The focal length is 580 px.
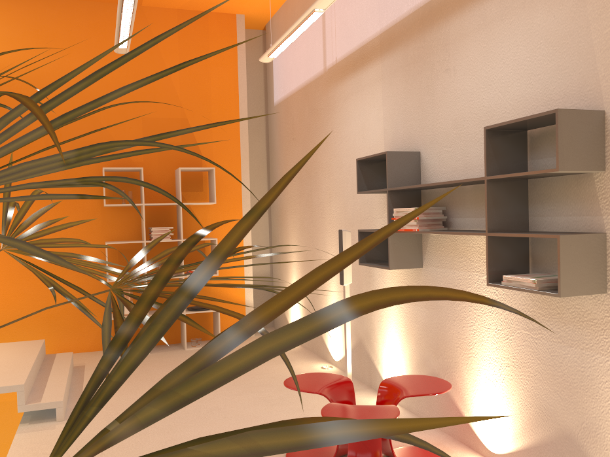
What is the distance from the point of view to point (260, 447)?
0.63 metres

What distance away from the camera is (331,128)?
5395 millimetres

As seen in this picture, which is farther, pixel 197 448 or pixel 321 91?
pixel 321 91

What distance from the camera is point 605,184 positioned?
252cm

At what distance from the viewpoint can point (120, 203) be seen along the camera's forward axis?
646cm

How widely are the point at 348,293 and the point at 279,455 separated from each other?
61.1 inches

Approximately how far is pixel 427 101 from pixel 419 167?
0.44 metres

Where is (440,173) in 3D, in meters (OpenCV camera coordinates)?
(0.86, -0.35, 3.71)

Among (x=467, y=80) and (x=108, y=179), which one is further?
(x=467, y=80)

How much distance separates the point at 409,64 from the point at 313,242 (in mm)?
2380

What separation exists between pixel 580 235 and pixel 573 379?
0.73m

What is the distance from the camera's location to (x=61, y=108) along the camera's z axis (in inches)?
246

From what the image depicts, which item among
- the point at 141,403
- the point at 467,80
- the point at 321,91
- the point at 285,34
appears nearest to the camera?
the point at 141,403

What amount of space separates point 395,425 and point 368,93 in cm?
427

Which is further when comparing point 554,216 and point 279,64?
point 279,64

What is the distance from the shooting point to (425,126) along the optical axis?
12.7ft

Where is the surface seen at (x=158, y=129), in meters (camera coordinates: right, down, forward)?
(-1.67, -1.12, 6.60)

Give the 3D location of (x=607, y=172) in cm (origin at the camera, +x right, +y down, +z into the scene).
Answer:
(130, -24, 251)

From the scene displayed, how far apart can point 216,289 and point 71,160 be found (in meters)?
5.90

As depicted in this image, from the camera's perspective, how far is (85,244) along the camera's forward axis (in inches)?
94.1

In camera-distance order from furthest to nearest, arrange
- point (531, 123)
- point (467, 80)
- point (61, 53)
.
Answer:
1. point (61, 53)
2. point (467, 80)
3. point (531, 123)

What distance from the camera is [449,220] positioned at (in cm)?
364

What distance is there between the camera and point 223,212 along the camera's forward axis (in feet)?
22.5
